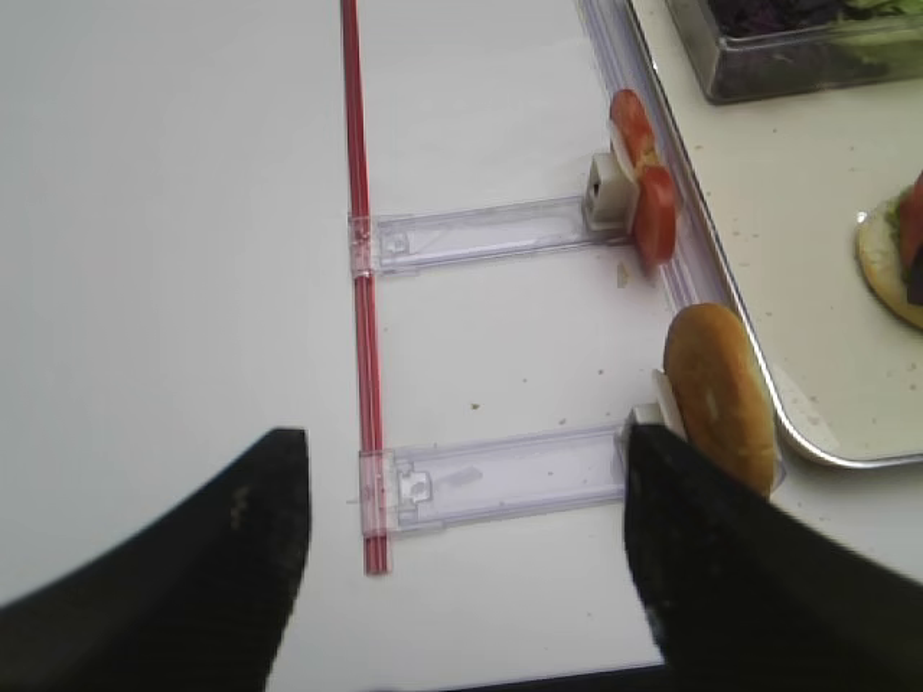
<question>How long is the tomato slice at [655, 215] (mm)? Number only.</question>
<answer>49</answer>
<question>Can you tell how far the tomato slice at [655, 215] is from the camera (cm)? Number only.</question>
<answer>33.5</answer>
